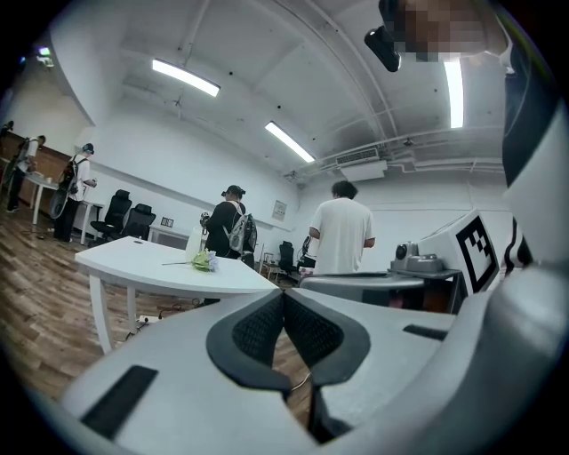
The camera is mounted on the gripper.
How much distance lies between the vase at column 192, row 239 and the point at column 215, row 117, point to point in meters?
around 3.17 m
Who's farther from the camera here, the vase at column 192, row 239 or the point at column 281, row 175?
the point at column 281, row 175
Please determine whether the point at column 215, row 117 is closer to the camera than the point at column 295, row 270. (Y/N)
Y
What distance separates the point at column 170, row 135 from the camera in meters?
around 2.10 m
